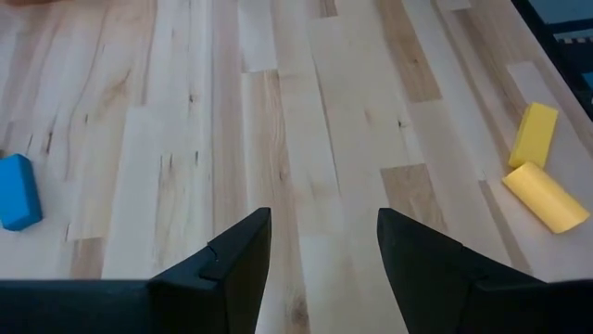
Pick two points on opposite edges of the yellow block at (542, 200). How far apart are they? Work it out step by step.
True span ~ 2.9 cm
Opposite edges: (533, 210), (558, 185)
Span in pixels = sqrt((558 - 533)**2 + (210 - 185)**2) = 35 px
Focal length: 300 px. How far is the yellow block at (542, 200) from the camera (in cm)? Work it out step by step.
Distance from the camera = focal length * true span / span in pixels = 300 * 2.9 / 35 = 24.9 cm
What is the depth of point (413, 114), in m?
0.320
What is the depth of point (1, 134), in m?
0.327
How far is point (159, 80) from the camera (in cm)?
35.3
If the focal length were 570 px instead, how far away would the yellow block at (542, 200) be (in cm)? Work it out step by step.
Distance from the camera = focal length * true span / span in pixels = 570 * 2.9 / 35 = 47.2 cm
